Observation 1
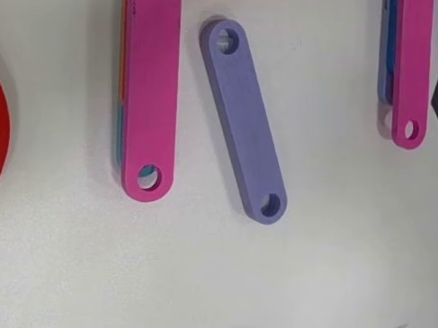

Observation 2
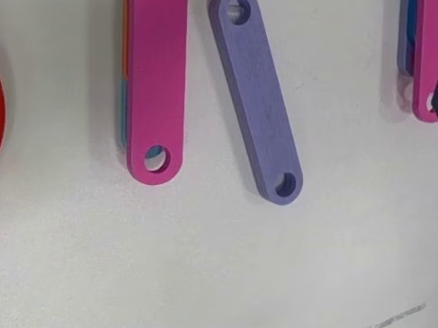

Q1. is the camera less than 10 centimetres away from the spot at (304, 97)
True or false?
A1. False.

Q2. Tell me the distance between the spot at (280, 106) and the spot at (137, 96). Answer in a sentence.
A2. Going straight from the spot at (280, 106) to the spot at (137, 96) covers 6.0 centimetres.

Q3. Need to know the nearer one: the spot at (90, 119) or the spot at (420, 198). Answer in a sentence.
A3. Of the spot at (90, 119) and the spot at (420, 198), the lower depth value goes to the spot at (90, 119).

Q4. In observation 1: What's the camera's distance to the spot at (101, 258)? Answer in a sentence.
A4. The camera sees the spot at (101, 258) at a depth of 21.9 centimetres.

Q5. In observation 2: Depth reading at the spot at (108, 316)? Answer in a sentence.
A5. The spot at (108, 316) appears at a camera distance of 21.2 centimetres.

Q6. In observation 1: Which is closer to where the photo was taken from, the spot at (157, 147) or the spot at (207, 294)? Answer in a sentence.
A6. Comparing the spot at (157, 147) and the spot at (207, 294), the smaller distance from the camera belongs to the spot at (157, 147).

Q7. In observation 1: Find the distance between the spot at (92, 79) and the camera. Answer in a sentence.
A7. From the look of it, the spot at (92, 79) is 20.4 centimetres from the camera.

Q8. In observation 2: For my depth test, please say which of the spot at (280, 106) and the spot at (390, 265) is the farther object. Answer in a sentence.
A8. Comparing the spot at (280, 106) with the spot at (390, 265), the object at greater depth is the spot at (390, 265).

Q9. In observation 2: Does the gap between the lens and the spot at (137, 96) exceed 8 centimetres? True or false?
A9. True.

